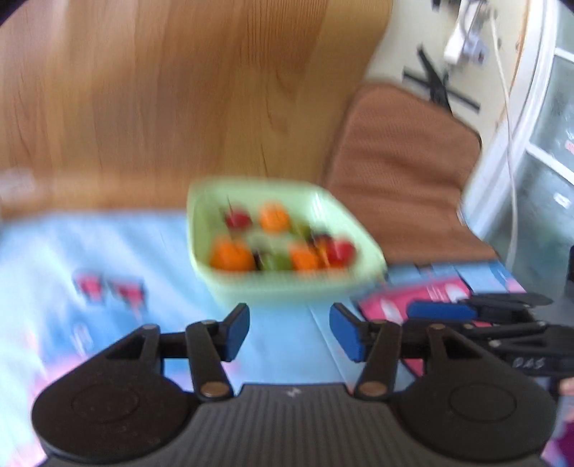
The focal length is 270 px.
the point at (208, 91) depth estimate ... 27.4 cm
sensor-to-point at (233, 140) distance ... 33.5 cm
the point at (409, 180) camera depth ... 44.5 cm
the point at (295, 23) distance to camera ... 23.1 cm
camera depth of the point at (470, 112) ... 40.9 cm
the point at (295, 23) distance from the point at (208, 91) ... 13.5 cm
the point at (174, 310) z-depth ... 20.9 cm
